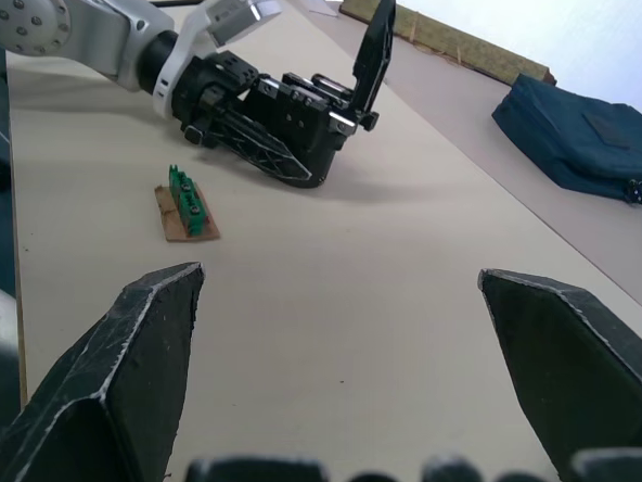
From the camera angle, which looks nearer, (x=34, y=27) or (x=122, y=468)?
(x=122, y=468)

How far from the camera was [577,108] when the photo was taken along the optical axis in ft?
1.763

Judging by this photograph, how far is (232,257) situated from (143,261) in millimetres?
46

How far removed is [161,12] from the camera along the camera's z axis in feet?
0.984

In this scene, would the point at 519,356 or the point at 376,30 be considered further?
the point at 376,30

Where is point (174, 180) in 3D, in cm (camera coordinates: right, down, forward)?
(-8.7, -3.5, 25.2)

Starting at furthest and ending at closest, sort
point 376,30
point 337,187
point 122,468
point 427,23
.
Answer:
point 427,23, point 337,187, point 376,30, point 122,468

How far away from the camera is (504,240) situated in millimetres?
336

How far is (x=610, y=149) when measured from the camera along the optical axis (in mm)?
494

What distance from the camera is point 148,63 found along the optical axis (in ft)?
0.965

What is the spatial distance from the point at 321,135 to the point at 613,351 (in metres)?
0.237

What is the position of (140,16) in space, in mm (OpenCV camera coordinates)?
(-123, -153, 284)

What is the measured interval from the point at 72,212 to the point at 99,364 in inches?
7.73

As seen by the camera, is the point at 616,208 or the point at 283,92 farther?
the point at 616,208

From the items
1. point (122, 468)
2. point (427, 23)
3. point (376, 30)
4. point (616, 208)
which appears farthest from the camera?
point (427, 23)

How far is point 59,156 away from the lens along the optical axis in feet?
0.838

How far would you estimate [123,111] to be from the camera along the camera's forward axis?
31.1 centimetres

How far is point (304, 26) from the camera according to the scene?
623 mm

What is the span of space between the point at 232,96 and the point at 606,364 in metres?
0.273

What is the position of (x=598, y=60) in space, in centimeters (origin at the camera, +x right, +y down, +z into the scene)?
(52.7, -34.3, 79.3)

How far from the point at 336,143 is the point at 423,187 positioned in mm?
108

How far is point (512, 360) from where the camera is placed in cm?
9.1

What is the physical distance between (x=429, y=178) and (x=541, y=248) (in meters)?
0.108
